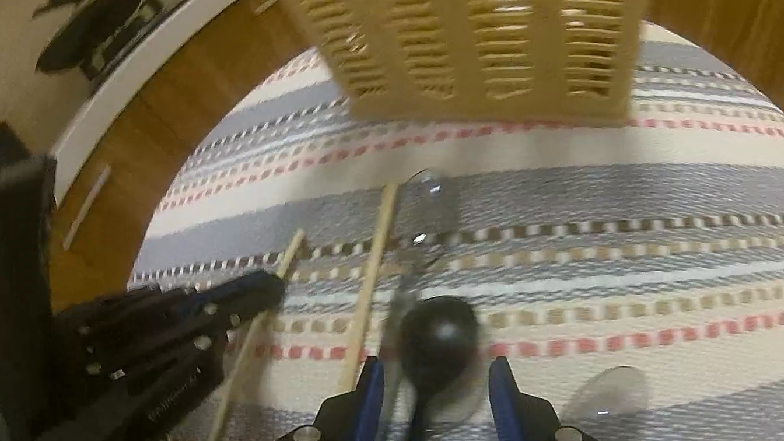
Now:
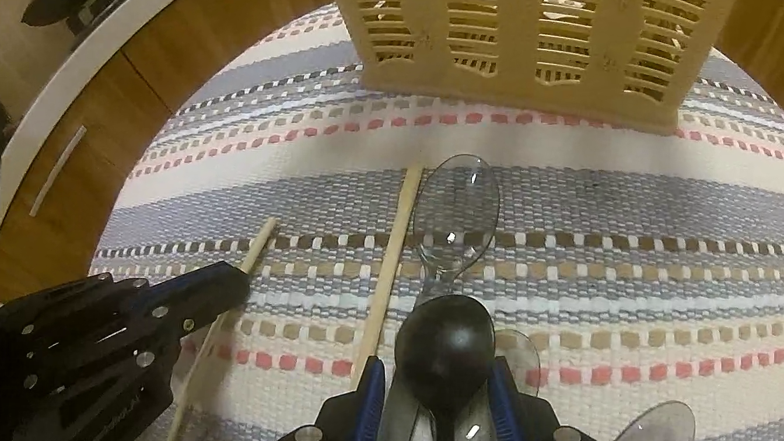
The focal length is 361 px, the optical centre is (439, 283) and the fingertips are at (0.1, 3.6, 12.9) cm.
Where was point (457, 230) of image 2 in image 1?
[428, 232]
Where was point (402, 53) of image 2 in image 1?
[376, 87]
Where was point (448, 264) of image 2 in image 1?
[419, 261]
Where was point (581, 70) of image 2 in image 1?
[529, 80]
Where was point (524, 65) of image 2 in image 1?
[476, 85]
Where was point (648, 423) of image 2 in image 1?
[599, 391]
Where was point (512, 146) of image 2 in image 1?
[475, 156]
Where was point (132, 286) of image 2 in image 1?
[182, 292]
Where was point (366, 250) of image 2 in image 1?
[355, 256]
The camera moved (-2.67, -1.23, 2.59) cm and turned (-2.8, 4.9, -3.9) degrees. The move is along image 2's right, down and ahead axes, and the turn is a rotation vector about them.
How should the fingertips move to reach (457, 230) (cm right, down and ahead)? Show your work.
Same point in image 1: (428, 232)
Lens distortion: small
Corrected for the turn = (428, 232) rotated by (2.8, -4.9, 3.9) degrees = (401, 212)
Disparity in x = 401 - 457 = -56 px
Pixels from centre = 401 - 439 = -38 px
Depth = (focal length * move right - pixels from centre * move ahead) / disparity = (361 * (-2.67) - (-38) * 2.59) / (-56) = (-963.87 - (-98.42)) / (-56) = -865.45 / (-56) = 15.5 cm
Right of the camera = (x - centre x) * depth / focal length = (457 - 439) * 15.5 / 361 = 0.8 cm
Down from the camera = (y - centre y) * depth / focal length = (230 - 283) * 15.5 / 361 = -2.3 cm
Offset = (right, down, depth) - fingertips = (0.8, -2.3, 15.5) - (0.1, 3.6, 12.9) = (0.7, -5.9, 2.6) cm
Would the fingertips close on that exact spot? no
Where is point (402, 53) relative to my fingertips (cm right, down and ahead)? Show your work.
Same point in image 1: (376, 87)
Lens distortion: large, but it has little effect on this depth
Corrected for the turn = (376, 87) rotated by (2.8, -4.9, 3.9) degrees = (356, 55)
Disparity in x = 356 - 402 = -46 px
Pixels from centre = 356 - 439 = -83 px
Depth = (focal length * move right - pixels from centre * move ahead) / disparity = (361 * (-2.67) - (-83) * 2.59) / (-46) = (-963.87 - (-214.97)) / (-46) = -748.9 / (-46) = 16.3 cm
Right of the camera: about -1.9 cm
Down from the camera: about -12.3 cm
Offset = (right, down, depth) - fingertips = (-1.9, -12.3, 16.3) - (0.1, 3.6, 12.9) = (-2.0, -15.9, 3.4) cm
Would the fingertips close on that exact spot? no
